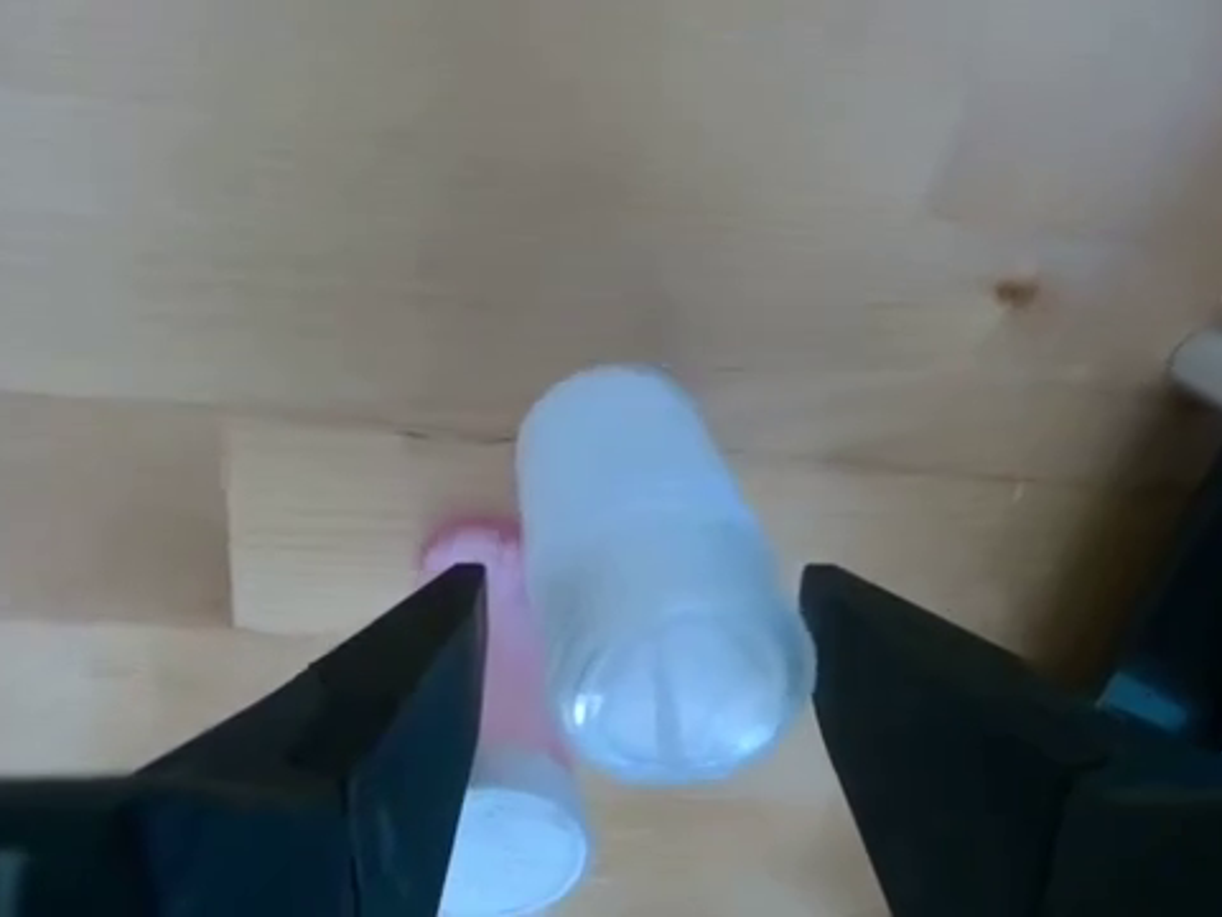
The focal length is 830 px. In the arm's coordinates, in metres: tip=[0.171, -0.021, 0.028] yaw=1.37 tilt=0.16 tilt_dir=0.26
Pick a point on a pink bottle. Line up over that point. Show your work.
Pink bottle: pixel (482, 767)
Where the gripper would land: (656, 591)
Gap right in the picture ≈ -0.024 m
Gap up in the picture ≈ -0.010 m
Picture right, in the arm's axes = (cos(yaw), sin(yaw)) = (cos(1.37), sin(1.37)) = (0.199, 0.980)
Picture up, in the arm's axes = (-sin(yaw), cos(yaw)) = (-0.980, 0.199)
Move = gap right · picture right + gap up · picture up = -0.024 · (0.199, 0.980) + (-0.010) · (-0.980, 0.199) = (0.005, -0.026) m
New position = tip + move = (0.171, -0.021) + (0.005, -0.026) = (0.176, -0.047) m
Distance to move = √(0.005² + (-0.026)²) = 0.026 m
Already lined up (within 0.02 m)? 0.026 ≥ 0.02, so no
